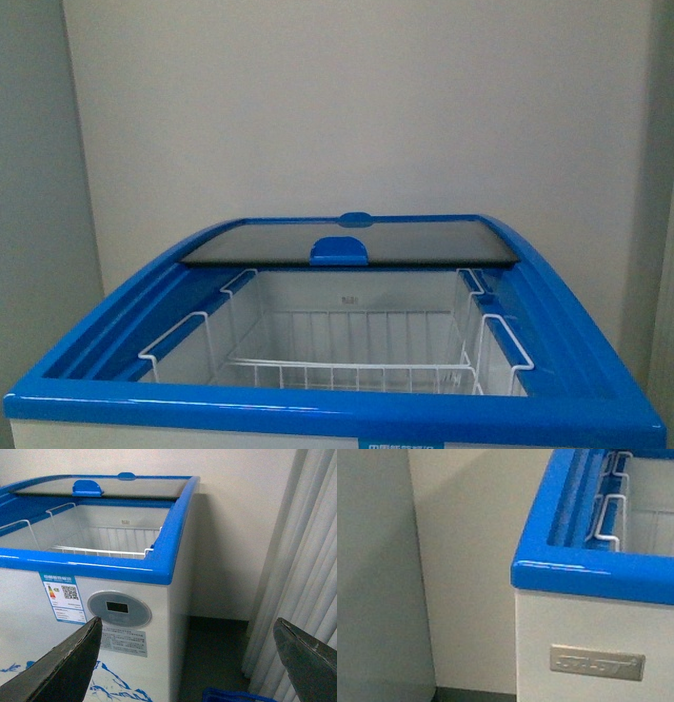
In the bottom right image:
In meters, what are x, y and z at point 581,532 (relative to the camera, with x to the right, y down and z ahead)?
(0.064, -0.035, 0.416)

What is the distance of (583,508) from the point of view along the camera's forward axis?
44.9cm

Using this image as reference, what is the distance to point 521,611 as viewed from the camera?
1.178 feet

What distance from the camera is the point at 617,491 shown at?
0.59 meters

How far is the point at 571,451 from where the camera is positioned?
0.49m

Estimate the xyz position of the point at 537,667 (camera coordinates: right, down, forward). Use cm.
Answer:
(2.5, 7.1, 37.7)

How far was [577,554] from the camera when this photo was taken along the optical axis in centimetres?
34.6

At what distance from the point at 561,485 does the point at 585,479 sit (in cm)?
6.2

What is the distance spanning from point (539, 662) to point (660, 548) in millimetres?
544

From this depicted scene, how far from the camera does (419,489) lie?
967 millimetres

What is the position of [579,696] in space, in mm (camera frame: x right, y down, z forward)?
(58, 95, 379)

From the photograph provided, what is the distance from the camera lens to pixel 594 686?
372mm

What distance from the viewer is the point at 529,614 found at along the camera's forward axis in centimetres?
35.8

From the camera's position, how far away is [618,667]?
1.178 feet

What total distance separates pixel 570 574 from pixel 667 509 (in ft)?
1.78
